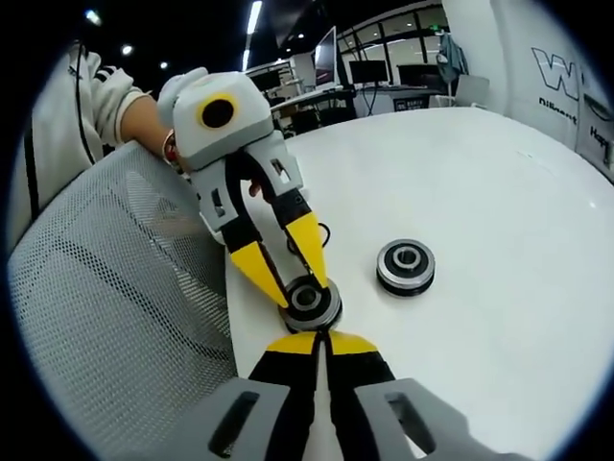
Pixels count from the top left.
- i need the depth for the surface at (372,215)
(Unit: m)
= 0.199
- Does the surface at (463,149) appear closer to the camera than the surface at (279,394) in this picture? (Y/N)
= N
- Estimate the camera's range to the surface at (271,230). (Unit: m)
= 0.222
